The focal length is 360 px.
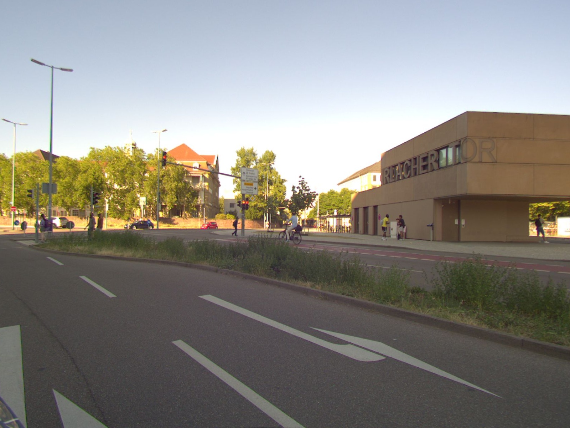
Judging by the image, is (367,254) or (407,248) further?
(407,248)

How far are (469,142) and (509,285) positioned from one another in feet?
57.5

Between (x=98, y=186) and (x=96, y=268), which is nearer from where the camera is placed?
(x=96, y=268)

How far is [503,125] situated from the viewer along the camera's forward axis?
2124 centimetres

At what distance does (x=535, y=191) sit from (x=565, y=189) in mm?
1767

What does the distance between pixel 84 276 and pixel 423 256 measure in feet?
43.5

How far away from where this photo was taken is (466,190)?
21.0 m

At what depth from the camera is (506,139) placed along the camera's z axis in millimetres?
21360

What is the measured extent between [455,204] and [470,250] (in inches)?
247

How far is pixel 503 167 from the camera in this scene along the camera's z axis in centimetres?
2124

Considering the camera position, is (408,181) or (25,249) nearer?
(25,249)

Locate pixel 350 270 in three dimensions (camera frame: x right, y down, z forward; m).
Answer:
(1.51, 1.29, 8.48)

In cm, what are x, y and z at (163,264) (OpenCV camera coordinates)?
(-386, 156, 1109)

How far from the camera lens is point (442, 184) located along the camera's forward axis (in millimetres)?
23523

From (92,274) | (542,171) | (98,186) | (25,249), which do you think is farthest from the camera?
(98,186)

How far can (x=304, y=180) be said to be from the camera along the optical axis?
115 feet

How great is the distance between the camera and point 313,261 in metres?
8.04

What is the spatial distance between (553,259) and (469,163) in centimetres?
704

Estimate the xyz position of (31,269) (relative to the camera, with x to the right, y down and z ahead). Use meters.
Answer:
(-7.94, 1.68, 10.67)

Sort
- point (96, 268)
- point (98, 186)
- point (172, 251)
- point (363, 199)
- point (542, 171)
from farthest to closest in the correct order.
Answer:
point (98, 186)
point (363, 199)
point (542, 171)
point (172, 251)
point (96, 268)

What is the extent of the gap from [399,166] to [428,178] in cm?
472

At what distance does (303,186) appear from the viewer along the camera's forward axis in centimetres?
3487

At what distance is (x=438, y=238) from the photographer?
24392 millimetres
